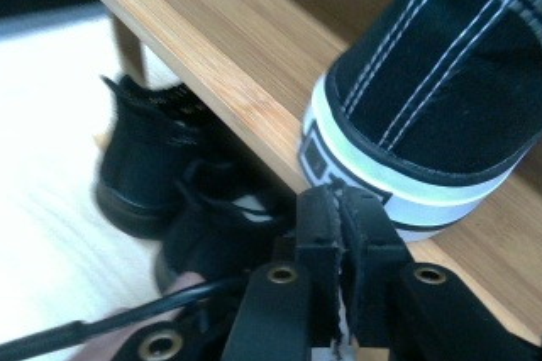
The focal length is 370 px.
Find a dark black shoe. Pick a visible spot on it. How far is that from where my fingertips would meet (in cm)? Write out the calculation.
Where the fingertips would meet: pixel (326, 222), depth ≈ 11.2 cm
Dark black shoe: pixel (170, 131), depth ≈ 23.3 cm
Ahead = object depth - fingertip depth = 23.3 - 11.2 = 12.1 cm
Right of the fingertips ≈ -9.0 cm
Down from the fingertips ≈ -5.1 cm
Total distance = √(ahead² + right² + down²) = √(12.1² + (-9.0)² + (-5.1)²) = 15.9 cm
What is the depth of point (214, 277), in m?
0.214
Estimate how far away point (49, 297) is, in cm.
26.5
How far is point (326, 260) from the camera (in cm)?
7.9
